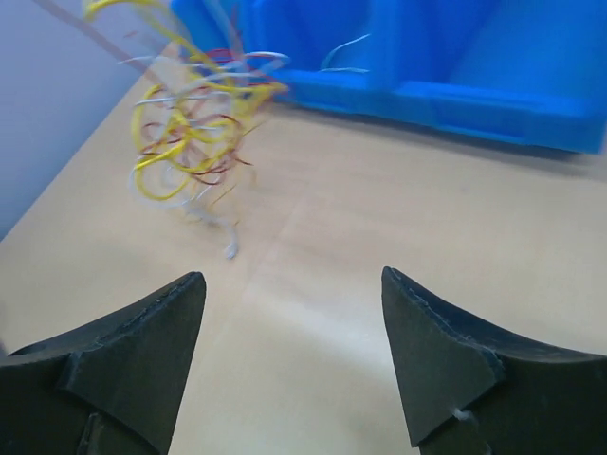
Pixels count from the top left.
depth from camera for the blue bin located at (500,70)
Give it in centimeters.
32.4
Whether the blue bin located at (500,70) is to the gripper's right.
Yes.
